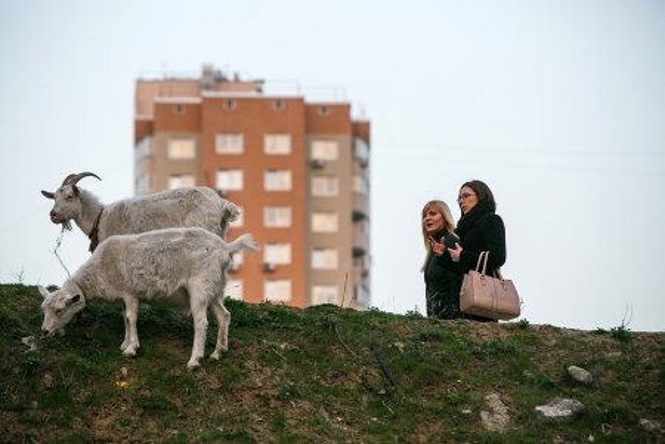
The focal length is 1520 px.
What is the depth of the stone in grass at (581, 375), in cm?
1792.2
